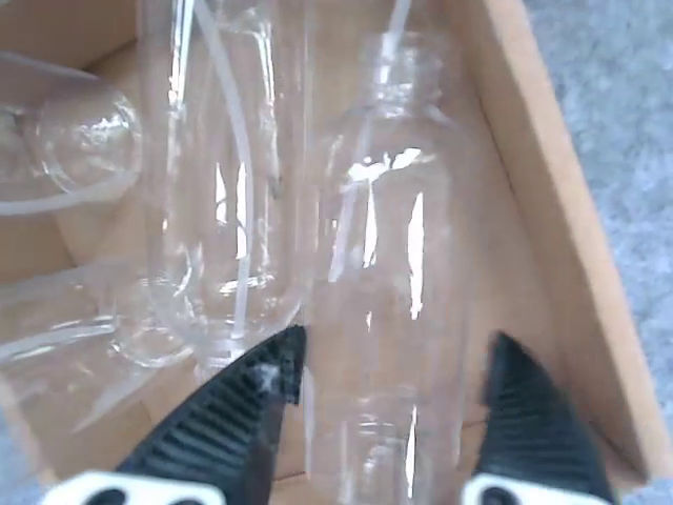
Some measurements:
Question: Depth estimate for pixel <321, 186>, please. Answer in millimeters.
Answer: around 142 millimeters

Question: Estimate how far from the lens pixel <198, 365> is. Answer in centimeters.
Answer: around 15.9 centimeters

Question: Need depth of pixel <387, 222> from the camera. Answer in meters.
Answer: around 0.134 meters

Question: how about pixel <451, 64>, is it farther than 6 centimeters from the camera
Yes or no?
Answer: yes

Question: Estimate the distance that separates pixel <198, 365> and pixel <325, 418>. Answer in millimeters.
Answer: around 48 millimeters

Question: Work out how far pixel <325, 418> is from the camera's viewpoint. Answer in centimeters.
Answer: around 14.4 centimeters

